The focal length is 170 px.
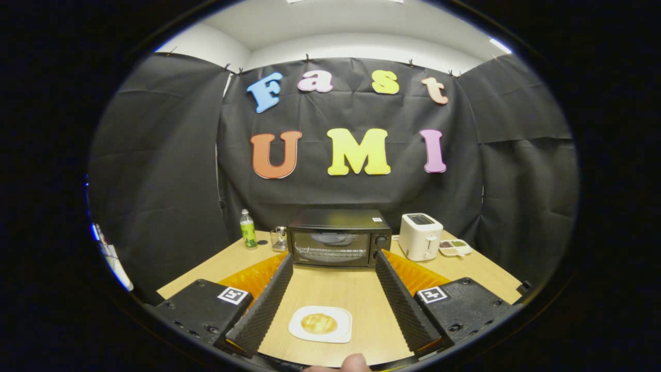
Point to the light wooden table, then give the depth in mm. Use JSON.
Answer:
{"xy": [356, 294], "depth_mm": 403}

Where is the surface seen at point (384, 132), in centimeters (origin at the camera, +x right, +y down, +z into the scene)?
(30.4, -42.6, 93.8)

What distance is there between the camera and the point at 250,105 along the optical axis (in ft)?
3.026

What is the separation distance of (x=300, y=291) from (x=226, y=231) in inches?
33.29

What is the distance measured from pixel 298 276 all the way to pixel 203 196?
2.542ft

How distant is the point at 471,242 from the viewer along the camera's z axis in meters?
0.878

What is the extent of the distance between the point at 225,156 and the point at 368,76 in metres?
1.168

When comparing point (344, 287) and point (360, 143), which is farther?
point (360, 143)

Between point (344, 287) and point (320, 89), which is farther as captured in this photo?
point (320, 89)

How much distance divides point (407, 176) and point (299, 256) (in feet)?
2.425

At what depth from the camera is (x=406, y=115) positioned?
0.918 m

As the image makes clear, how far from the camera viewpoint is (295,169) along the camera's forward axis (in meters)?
0.928

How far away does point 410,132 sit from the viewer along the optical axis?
35.99 inches

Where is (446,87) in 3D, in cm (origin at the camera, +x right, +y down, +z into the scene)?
(86.8, -94.3, 82.2)

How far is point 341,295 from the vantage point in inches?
15.91

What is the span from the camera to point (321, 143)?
0.945m

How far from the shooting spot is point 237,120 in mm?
895

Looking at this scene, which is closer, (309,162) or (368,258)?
(368,258)
